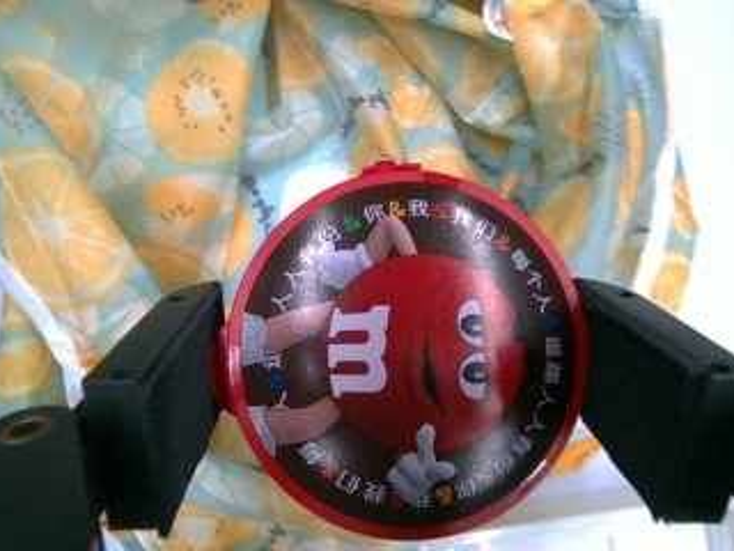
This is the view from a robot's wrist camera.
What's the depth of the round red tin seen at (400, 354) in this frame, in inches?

about 3.4 in

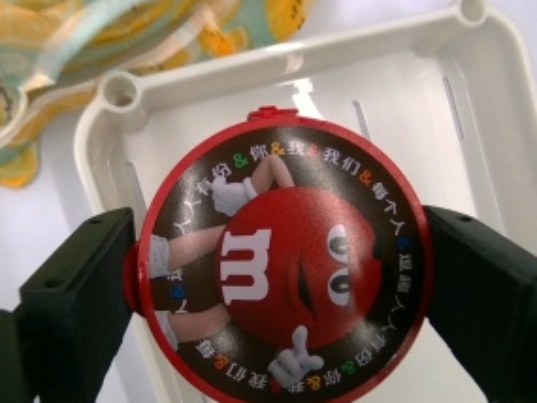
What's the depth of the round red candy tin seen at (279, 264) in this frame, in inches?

about 3.4 in

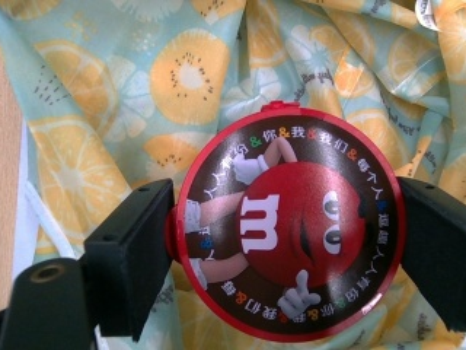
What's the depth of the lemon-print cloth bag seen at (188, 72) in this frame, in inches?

about 6.2 in

